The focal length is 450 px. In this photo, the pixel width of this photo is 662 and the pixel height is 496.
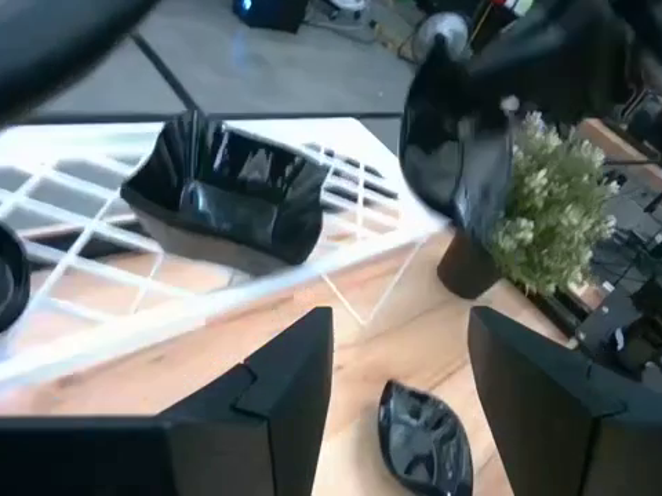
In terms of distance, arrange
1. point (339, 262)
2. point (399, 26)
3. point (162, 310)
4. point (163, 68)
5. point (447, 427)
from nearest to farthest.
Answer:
point (162, 310), point (339, 262), point (447, 427), point (163, 68), point (399, 26)

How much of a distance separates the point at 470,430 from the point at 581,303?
0.297 m

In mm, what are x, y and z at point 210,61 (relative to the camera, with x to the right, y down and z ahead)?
(-730, -1139, 2788)

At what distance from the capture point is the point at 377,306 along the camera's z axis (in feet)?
1.451

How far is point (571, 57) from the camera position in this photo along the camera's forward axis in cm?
22.3

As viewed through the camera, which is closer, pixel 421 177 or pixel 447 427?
pixel 421 177

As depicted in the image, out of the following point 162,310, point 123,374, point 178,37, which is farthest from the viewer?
point 178,37

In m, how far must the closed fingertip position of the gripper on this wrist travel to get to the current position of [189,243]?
0.137

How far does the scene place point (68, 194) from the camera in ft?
0.789

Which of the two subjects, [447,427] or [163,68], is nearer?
[447,427]

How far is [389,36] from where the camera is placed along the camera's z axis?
4238 mm

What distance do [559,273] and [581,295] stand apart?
0.744 feet

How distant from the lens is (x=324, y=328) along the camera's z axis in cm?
9.3

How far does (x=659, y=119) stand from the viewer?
0.196 meters

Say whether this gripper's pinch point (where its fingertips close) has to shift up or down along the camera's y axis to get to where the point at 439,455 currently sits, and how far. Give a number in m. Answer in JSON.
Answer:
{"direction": "down", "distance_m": 0.145}

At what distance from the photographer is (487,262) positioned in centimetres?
48.9

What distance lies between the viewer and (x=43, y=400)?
0.988ft

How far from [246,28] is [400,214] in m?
3.500

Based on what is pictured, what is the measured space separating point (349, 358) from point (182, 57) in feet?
8.886

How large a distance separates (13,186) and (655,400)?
284mm

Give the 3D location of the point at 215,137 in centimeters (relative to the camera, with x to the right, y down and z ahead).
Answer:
(-6.5, -6.3, 26.1)

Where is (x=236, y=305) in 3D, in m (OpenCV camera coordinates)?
(-0.047, 0.029, 0.228)

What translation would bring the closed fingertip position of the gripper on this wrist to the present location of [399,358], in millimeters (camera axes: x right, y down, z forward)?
(50, 90, 330)

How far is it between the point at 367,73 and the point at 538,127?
349.8 centimetres

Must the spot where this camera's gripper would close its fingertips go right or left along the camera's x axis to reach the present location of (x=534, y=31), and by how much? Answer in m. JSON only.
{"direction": "right", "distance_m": 0.090}

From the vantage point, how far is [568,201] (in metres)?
0.411

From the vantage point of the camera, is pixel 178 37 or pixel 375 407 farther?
pixel 178 37
